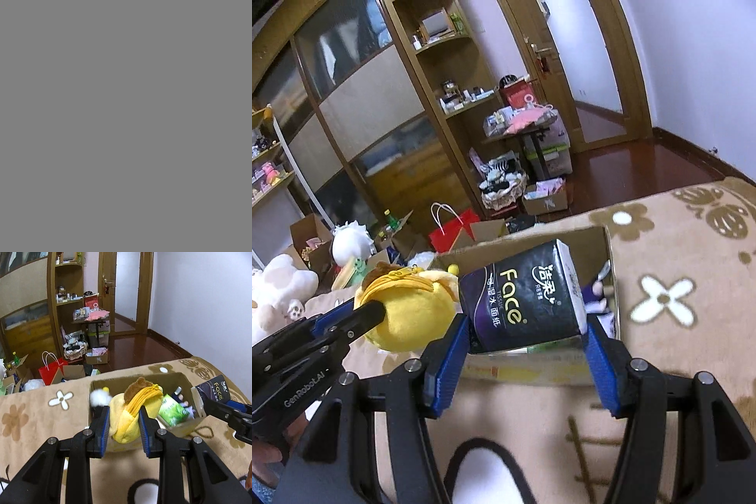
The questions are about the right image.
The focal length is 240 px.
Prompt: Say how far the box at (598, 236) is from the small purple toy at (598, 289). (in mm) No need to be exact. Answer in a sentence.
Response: The vector from the box at (598, 236) to the small purple toy at (598, 289) has a length of 60 millimeters.

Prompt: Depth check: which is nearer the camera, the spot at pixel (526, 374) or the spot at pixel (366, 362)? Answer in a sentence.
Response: Between the spot at pixel (366, 362) and the spot at pixel (526, 374), the nearer to the camera turns out to be the spot at pixel (526, 374).

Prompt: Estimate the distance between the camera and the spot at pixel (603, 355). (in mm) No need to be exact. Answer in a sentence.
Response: The spot at pixel (603, 355) has a depth from the camera of 77 millimeters.

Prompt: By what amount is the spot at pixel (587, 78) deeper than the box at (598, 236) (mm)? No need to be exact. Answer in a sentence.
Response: In this image, the spot at pixel (587, 78) is behind the box at (598, 236) by roughly 1332 millimeters.

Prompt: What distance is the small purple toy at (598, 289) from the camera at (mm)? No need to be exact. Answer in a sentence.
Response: Along the camera's viewing axis, the small purple toy at (598, 289) is 232 millimeters out.

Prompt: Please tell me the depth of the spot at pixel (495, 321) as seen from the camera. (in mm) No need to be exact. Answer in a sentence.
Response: The spot at pixel (495, 321) is at a depth of 108 millimeters.

